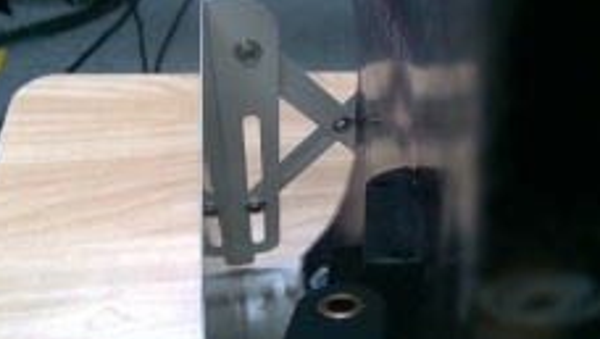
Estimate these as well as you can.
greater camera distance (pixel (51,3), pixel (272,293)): pixel (51,3)
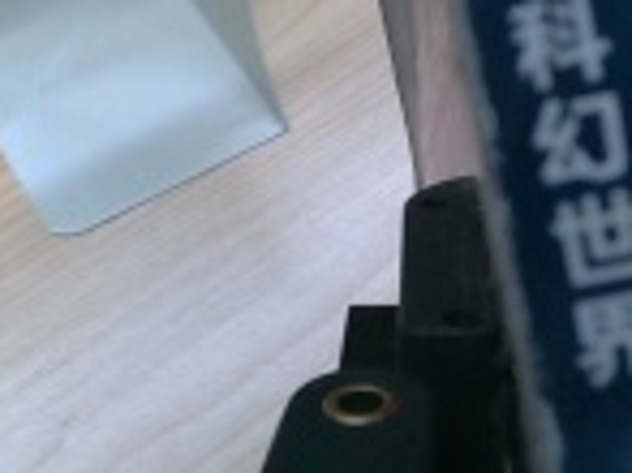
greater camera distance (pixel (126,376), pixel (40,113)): pixel (40,113)
